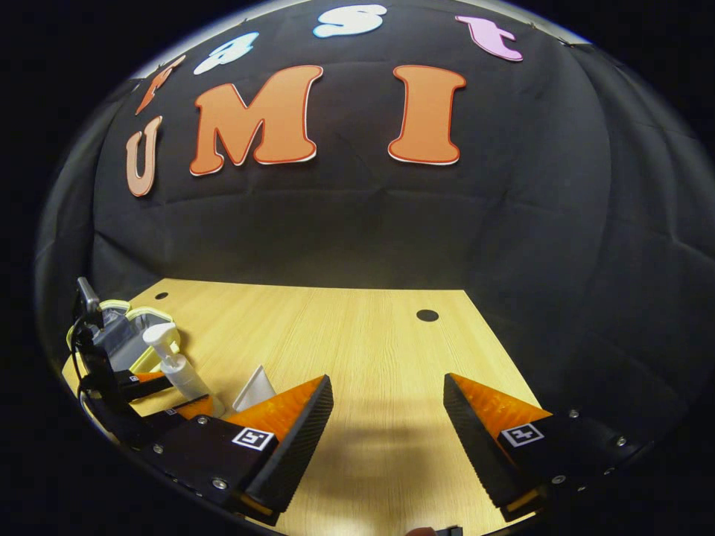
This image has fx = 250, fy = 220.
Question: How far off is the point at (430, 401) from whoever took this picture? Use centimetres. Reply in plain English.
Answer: Looks like 30.2 cm.

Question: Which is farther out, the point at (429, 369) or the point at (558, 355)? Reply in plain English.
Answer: It would be the point at (558, 355).

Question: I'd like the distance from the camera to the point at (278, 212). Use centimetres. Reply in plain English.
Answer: About 55.9 cm.

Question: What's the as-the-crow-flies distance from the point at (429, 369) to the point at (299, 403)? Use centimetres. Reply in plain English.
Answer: About 33.2 cm apart.

